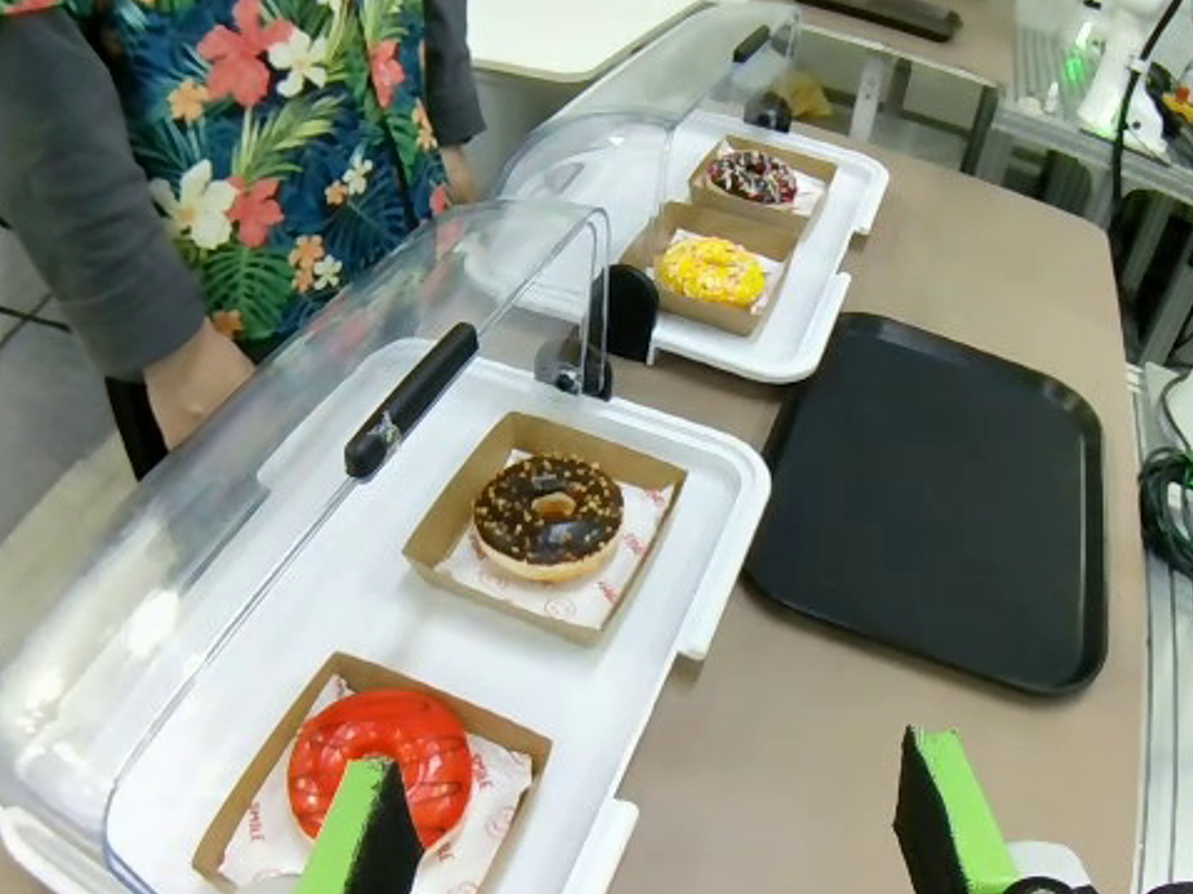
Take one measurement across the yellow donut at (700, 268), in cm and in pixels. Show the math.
Actual size ≈ 8.9 cm
Opposite edges: (660, 261), (763, 278)
Size in pixels = sqrt((763 - 660)^2 + (278 - 261)^2) = 104 px
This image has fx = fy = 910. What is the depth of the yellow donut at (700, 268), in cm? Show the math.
Distance from the camera = focal length * actual size / size in pixels = 910 * 8.9 / 104 = 77.9 cm
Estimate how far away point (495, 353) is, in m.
0.661
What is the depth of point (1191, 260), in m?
1.684
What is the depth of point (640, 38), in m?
1.235
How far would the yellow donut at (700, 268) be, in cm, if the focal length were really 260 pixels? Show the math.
Distance from the camera = focal length * actual size / size in pixels = 260 * 8.9 / 104 = 22.2 cm
